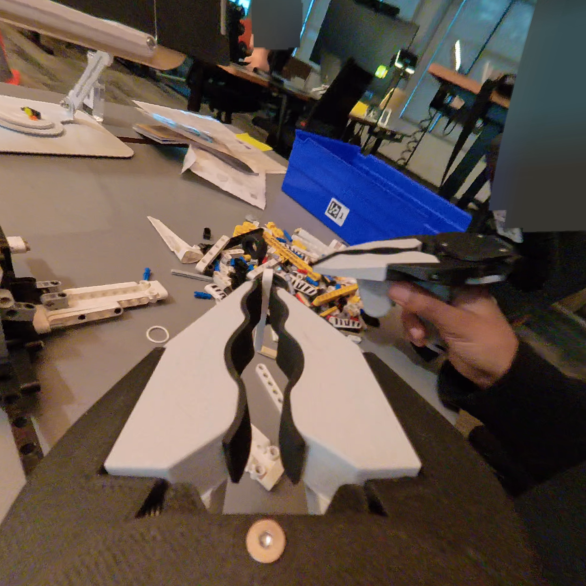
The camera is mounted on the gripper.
Query: depth from camera for point x=442, y=290
Result: ~11.4 inches.
Query: Say the depth of point x=408, y=427.
Result: ~2.8 inches.
Query: Checking: how far is point x=548, y=289 from my camera right now?
Result: ~84.6 inches.
Query: how much deeper in the frame is point x=238, y=163 than point x=351, y=322
Result: ~9.1 inches.
Query: Estimate how far from the lens point x=235, y=464 is.
Result: ~2.8 inches.
Query: distance from camera to point x=113, y=157?
Result: ~17.7 inches.
